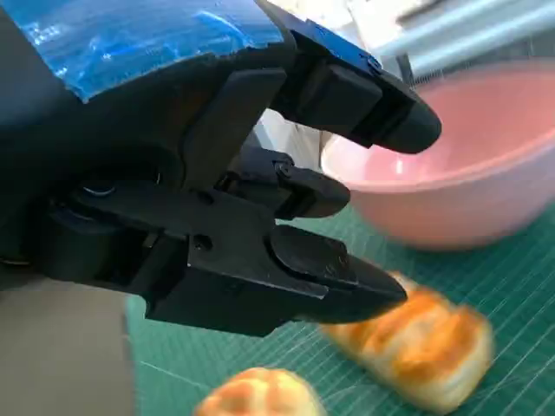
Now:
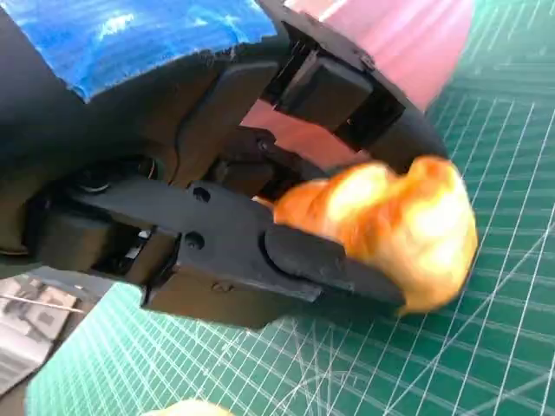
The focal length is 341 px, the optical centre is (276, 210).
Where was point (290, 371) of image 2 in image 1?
[349, 376]
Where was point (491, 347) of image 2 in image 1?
out of view
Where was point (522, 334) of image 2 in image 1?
out of view
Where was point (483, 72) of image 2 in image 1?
out of view
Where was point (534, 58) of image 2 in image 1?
out of view
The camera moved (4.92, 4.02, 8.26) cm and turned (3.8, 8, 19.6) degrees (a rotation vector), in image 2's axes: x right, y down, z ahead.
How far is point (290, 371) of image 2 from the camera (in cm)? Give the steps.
Same point in image 1: (349, 376)
Lens distortion: small
With the camera's turn undone = (349, 376) rotated by (-3.8, -8, -19.6) degrees = (358, 372)
Disparity in x = 358 - 290 = 68 px
Pixels from centre = 358 - 276 = 82 px
Depth = (focal length * move right - pixels from centre * move ahead) / disparity = (341 * 4.92 - 82 * 8.26) / 68 = (1677.72 - 677.32) / 68 = 1000.4 / 68 = 14.7 cm
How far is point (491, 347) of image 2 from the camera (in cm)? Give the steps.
Same point in image 1: out of view, so can't triangulate
Depth by eye ≈ 10.2 cm
